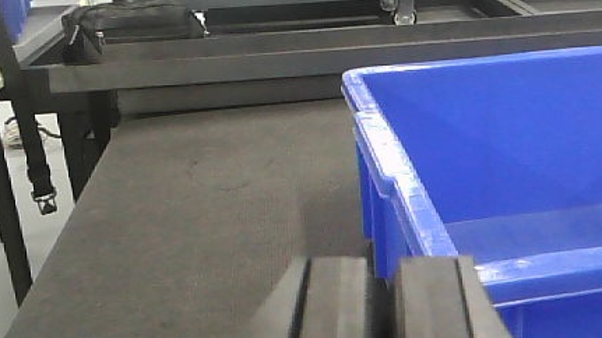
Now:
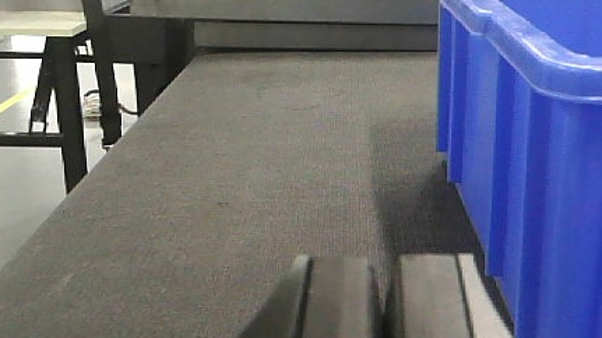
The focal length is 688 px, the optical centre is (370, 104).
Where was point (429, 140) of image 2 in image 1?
[357, 217]
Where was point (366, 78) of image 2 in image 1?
[294, 140]
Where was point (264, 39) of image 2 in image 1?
[190, 99]
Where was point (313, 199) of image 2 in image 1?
[253, 307]
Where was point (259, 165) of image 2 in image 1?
[198, 268]
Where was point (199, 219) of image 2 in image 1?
out of view
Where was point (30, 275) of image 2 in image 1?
out of view
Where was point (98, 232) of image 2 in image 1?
out of view
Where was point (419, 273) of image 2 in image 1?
on the gripper
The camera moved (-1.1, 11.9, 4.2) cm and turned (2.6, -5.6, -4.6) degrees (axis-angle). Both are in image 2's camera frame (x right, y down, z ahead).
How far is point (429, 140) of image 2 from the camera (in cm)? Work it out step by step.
Same point in image 1: (357, 217)
Lens distortion: small
Without the rotation = (357, 217) rotated by (-2.6, 5.6, 4.6) degrees = (414, 251)
Parallax in y = 251 - 140 = 111 px
Pixels from centre = 251 - 104 = 147 px
Depth = (focal length * move down - pixels from centre * move ahead) / parallax = (688 * 11.9 - 147 * 4.2) / 111 = (8187.2 - 617.4) / 111 = 7569.8 / 111 = 68.2 cm
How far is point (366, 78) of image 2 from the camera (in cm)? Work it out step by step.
Same point in image 1: (294, 140)
Lens distortion: small
Without the rotation = (294, 140) rotated by (-2.6, 5.6, 4.6) degrees = (357, 168)
Parallax in y = 168 - 78 = 90 px
Pixels from centre = 168 - 104 = 64 px
Depth = (focal length * move down - pixels from centre * move ahead) / parallax = (688 * 11.9 - 64 * 4.2) / 90 = (8187.2 - 268.8) / 90 = 7918.4 / 90 = 88.0 cm
